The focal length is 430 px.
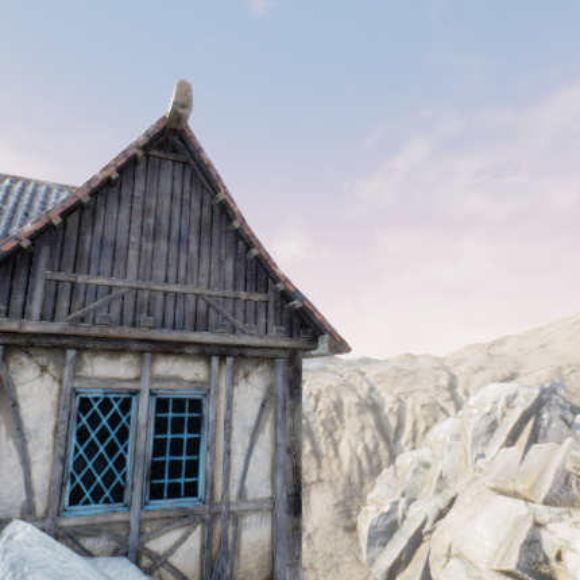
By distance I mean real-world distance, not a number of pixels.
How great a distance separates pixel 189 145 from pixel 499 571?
2531 centimetres

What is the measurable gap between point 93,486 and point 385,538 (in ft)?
86.9

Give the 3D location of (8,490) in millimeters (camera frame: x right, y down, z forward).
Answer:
(-2953, 2099, 4302)

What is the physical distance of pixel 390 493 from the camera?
30.8m

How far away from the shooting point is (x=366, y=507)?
29.9 metres

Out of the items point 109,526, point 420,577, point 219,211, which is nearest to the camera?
point 109,526

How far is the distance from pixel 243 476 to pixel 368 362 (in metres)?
68.3

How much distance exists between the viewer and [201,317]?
544 cm

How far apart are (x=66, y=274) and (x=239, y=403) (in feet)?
8.71

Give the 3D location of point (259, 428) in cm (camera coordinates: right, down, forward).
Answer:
(-42, 182, 565)

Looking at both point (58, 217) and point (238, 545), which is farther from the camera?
point (238, 545)

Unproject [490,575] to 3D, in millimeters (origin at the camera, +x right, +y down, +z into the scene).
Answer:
(9713, 14020, 21978)

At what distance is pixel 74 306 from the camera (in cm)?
479

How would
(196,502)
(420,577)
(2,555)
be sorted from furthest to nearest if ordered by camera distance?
1. (420,577)
2. (196,502)
3. (2,555)

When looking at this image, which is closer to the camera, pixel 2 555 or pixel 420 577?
pixel 2 555

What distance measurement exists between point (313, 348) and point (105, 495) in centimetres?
310

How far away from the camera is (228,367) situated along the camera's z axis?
559 cm

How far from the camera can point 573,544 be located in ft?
69.9

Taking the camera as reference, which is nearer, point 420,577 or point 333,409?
point 420,577

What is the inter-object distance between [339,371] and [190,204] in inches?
2182

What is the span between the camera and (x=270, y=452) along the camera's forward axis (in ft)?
18.5

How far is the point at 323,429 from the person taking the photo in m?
39.3

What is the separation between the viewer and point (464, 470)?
29.2m
